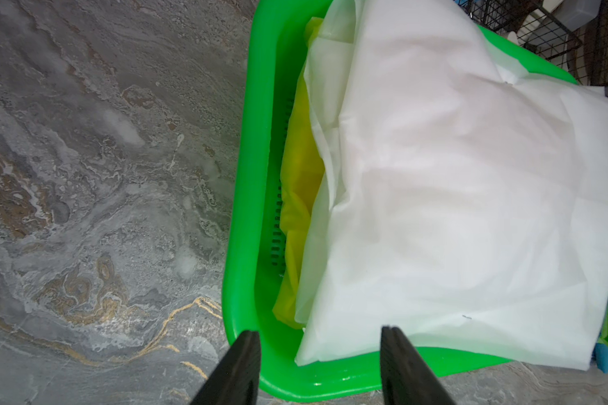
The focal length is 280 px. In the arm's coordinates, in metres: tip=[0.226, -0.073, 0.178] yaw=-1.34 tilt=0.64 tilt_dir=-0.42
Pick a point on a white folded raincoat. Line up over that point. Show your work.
White folded raincoat: pixel (465, 185)
Where the gripper would land: (245, 243)
Offset right in the picture: about 0.108 m
Offset up in the picture: about 0.048 m
Picture right, in the arm's axes = (cos(yaw), sin(yaw)) = (cos(-1.34), sin(-1.34)) = (0.229, -0.973)
Picture up, in the arm's axes = (-sin(yaw), cos(yaw)) = (0.973, 0.229)
Move = offset right * picture right + offset up * picture up = 0.108 * (0.229, -0.973) + 0.048 * (0.973, 0.229) = (0.071, -0.094) m
Target = tip + move = (0.226, -0.073) + (0.071, -0.094) = (0.297, -0.167) m
Length of the move = sqrt(0.071^2 + (-0.094)^2) = 0.118 m
Lined up to begin with (within 0.02 m)? 0.118 >= 0.02, so no
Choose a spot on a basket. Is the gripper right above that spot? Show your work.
Basket: pixel (246, 207)
Where the gripper would land: (245, 243)
Offset right in the picture: about -0.015 m
Offset up in the picture: about 0.037 m
Picture right, in the arm's axes = (cos(yaw), sin(yaw)) = (cos(-1.34), sin(-1.34)) = (0.229, -0.973)
Picture up, in the arm's axes = (-sin(yaw), cos(yaw)) = (0.973, 0.229)
Move = offset right * picture right + offset up * picture up = -0.015 * (0.229, -0.973) + 0.037 * (0.973, 0.229) = (0.033, 0.023) m
Target = tip + move = (0.226, -0.073) + (0.033, 0.023) = (0.259, -0.050) m
Length of the move = sqrt(0.033^2 + 0.023^2) = 0.040 m
Lined up (within 0.02 m)? 0.040 >= 0.02, so no
